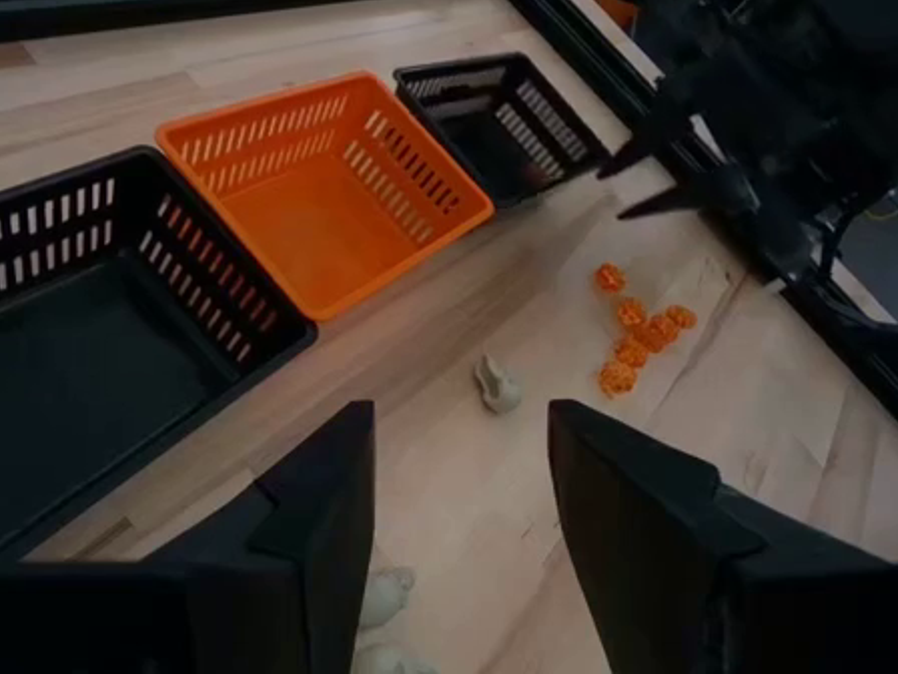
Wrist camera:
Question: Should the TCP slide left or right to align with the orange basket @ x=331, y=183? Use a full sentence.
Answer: With the gripper as reference, the orange basket @ x=331, y=183 sits to the left.

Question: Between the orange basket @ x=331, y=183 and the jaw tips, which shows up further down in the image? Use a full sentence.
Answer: The jaw tips are further down in the image.

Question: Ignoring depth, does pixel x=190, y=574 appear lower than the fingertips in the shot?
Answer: Yes.

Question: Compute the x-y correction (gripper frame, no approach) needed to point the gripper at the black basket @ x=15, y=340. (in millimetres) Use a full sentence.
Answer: The in-plane displacement from the gripper axis to the black basket @ x=15, y=340 amounts to 173 mm to the left and 42 mm down.

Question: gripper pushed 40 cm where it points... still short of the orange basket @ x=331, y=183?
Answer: no

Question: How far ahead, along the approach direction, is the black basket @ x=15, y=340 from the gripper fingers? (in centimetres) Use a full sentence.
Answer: To be level with the black basket @ x=15, y=340, the gripper must still advance 14.6 cm.

